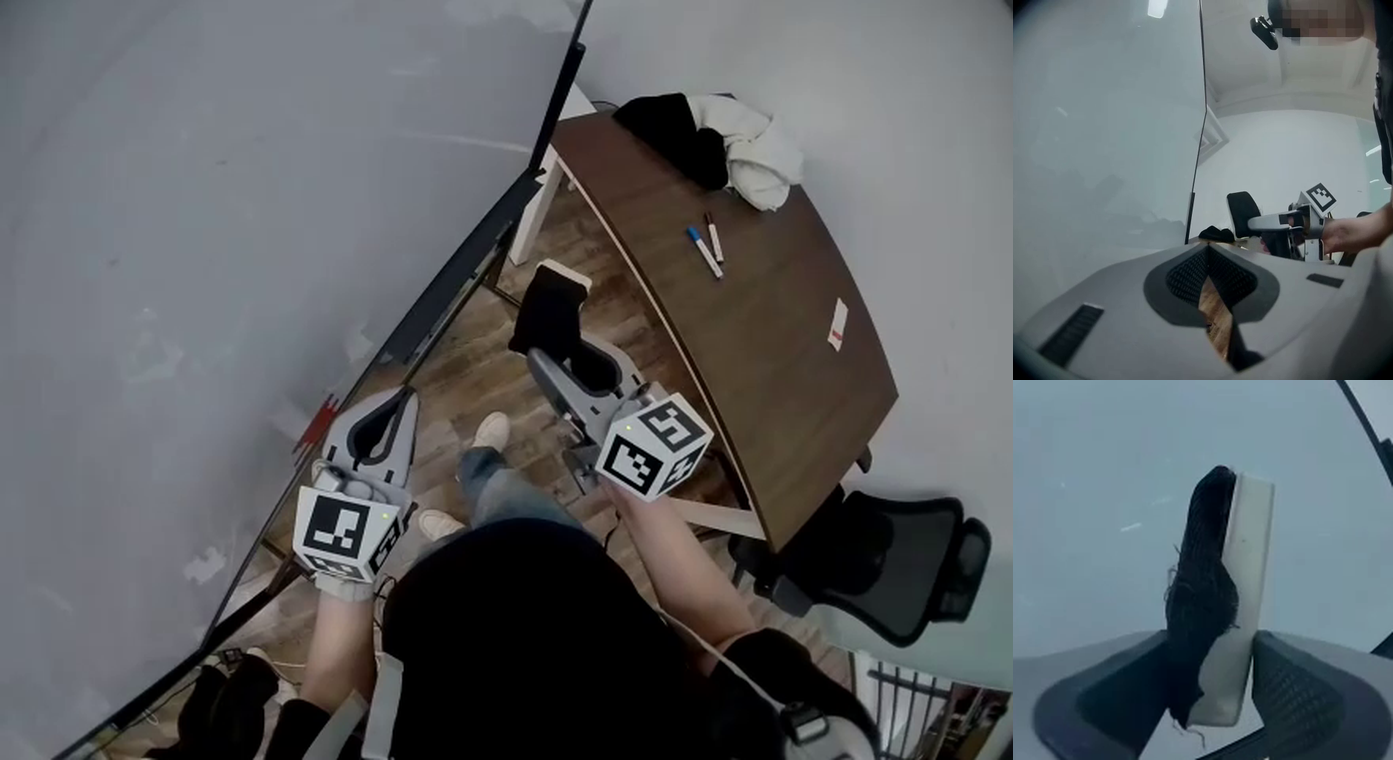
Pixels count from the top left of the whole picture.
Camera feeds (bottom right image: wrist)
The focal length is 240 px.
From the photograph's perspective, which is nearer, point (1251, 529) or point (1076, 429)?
point (1251, 529)

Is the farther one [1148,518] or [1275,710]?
[1148,518]

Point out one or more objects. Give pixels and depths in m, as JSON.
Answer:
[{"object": "eraser", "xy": [1225, 595], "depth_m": 0.105}]

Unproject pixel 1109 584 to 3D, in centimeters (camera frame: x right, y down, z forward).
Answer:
(-12.2, 2.2, 30.6)

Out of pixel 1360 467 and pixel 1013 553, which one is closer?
pixel 1013 553

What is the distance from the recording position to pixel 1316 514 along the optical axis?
332mm

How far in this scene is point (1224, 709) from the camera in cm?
11.1

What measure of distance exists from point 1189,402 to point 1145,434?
8.4cm

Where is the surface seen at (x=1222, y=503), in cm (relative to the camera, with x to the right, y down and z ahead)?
(0.9, -3.1, 10.6)

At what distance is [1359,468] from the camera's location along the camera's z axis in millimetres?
334

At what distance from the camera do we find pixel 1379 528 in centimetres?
34.4

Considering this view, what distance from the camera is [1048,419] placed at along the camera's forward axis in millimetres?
271

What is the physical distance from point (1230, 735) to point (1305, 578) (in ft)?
0.842

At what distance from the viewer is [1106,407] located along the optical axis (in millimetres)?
281

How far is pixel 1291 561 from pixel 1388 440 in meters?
0.306

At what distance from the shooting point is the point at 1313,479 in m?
0.327

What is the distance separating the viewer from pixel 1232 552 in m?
0.105

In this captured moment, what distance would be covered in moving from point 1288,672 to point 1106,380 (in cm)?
41.4
